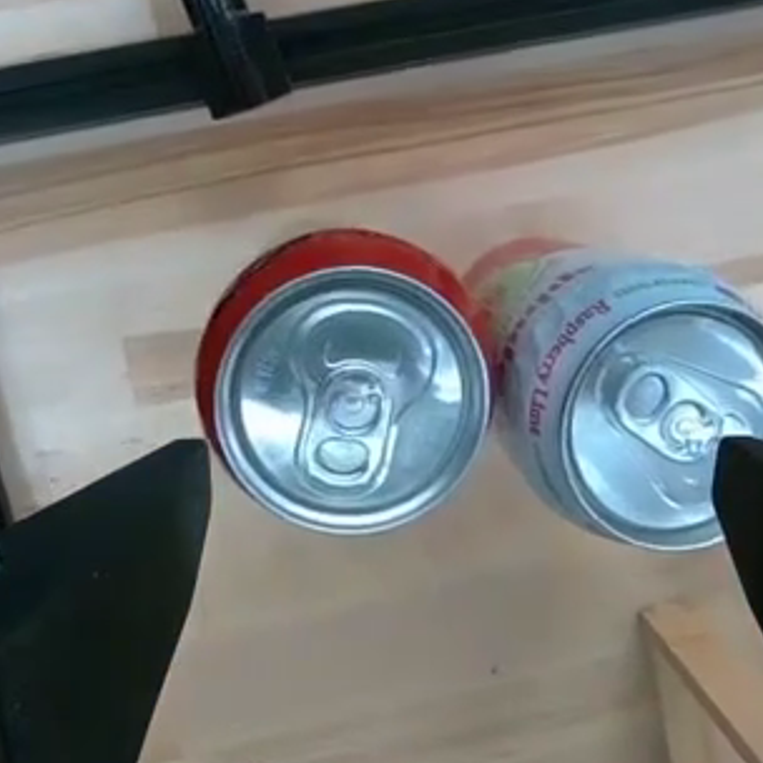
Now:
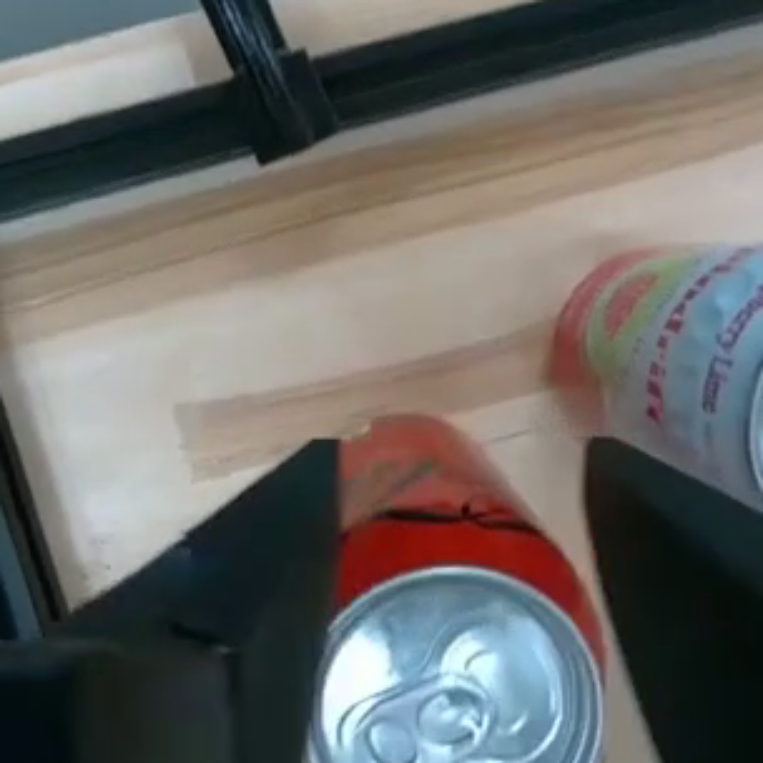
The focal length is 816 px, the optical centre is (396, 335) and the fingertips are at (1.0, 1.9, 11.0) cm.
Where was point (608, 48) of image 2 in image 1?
[548, 33]
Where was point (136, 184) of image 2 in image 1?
[94, 126]
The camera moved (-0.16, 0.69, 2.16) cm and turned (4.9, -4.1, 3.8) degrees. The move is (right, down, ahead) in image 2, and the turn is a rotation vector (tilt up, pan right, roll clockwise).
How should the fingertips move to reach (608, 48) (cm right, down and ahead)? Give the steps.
In image 1: (548, 33)
Lens distortion: small
With the camera's turn undone = (548, 33) rotated by (-4.9, 4.1, -3.8) degrees = (586, 95)
Parallax in y = 95 - 48 = 47 px
Pixels from centre = 95 - 335 = -240 px
Depth = (focal length * move down - pixels from centre * move ahead) / parallax = (816 * 0.69 - (-240) * 2.16) / 47 = (563.04 - (-518.4)) / 47 = 1081.44 / 47 = 23.0 cm
Right of the camera = (x - centre x) * depth / focal length = (608 - 396) * 23.0 / 816 = 6.0 cm
Down from the camera = (y - centre y) * depth / focal length = (48 - 335) * 23.0 / 816 = -8.1 cm
Offset = (right, down, depth) - fingertips = (6.0, -8.1, 23.0) - (1.0, 1.9, 11.0) = (5.0, -10.0, 12.0) cm
Between the fingers? no
